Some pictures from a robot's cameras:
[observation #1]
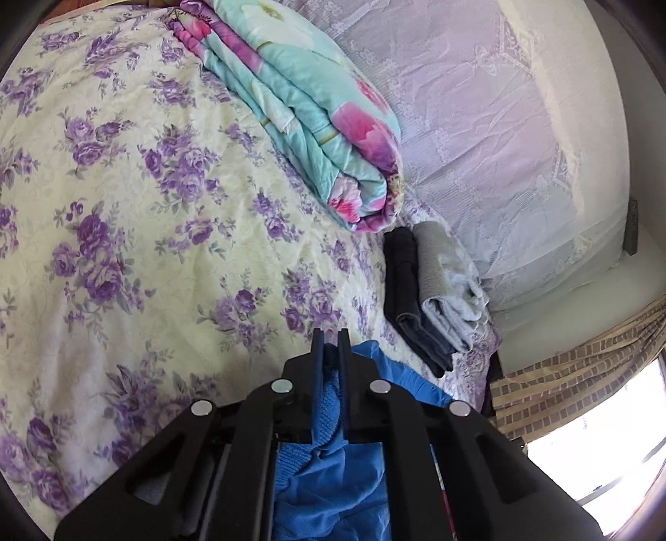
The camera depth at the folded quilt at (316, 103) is 25 cm.
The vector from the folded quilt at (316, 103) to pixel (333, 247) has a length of 17 cm.
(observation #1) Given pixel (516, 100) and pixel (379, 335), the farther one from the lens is pixel (516, 100).
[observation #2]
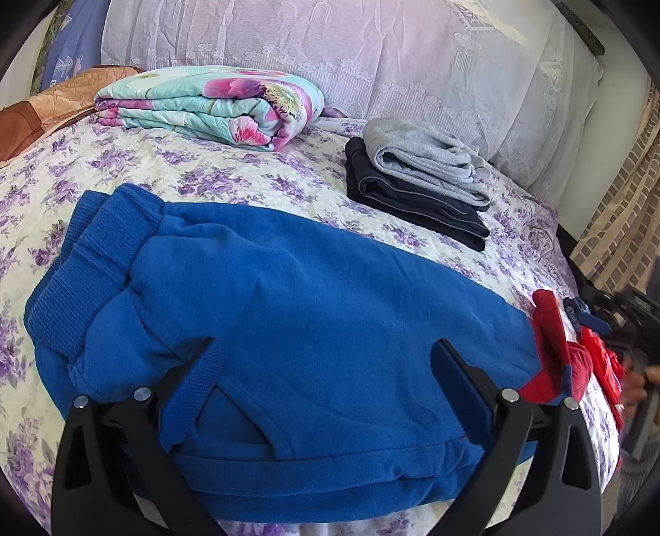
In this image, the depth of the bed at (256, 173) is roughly 27 cm.
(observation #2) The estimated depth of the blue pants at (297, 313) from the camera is 13 cm.
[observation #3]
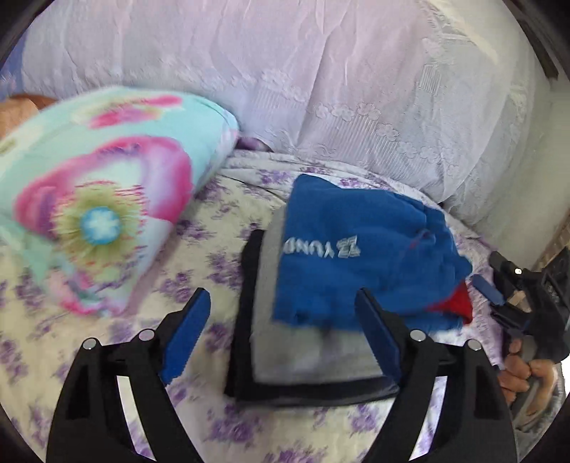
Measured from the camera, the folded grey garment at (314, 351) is 15 cm away.
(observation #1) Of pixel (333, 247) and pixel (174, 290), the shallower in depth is pixel (174, 290).
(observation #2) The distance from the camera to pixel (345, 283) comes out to 16 cm.
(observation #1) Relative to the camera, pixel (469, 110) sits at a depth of 51 cm.
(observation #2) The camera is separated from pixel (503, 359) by 18 cm.
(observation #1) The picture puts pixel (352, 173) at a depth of 29 cm.
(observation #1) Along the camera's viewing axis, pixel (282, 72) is 22 cm out.
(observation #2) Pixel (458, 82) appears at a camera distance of 54 cm.
